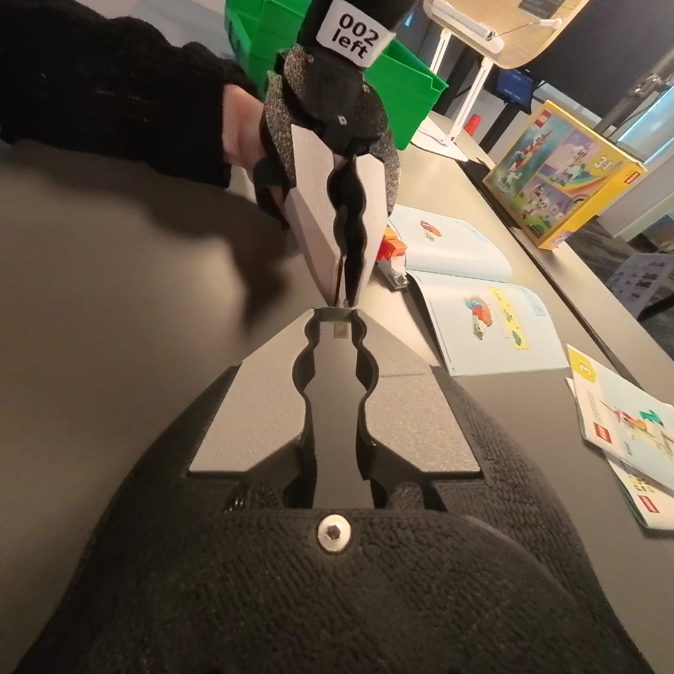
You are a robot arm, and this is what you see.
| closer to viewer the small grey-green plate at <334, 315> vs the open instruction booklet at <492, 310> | The small grey-green plate. |
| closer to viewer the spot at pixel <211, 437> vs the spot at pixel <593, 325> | The spot at pixel <211, 437>. |
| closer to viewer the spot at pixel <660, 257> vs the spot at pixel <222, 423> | The spot at pixel <222, 423>. |
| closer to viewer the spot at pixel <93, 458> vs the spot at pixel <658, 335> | The spot at pixel <93, 458>. |
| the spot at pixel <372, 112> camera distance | 186 mm. |
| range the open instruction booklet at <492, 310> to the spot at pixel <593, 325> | 215 mm. |
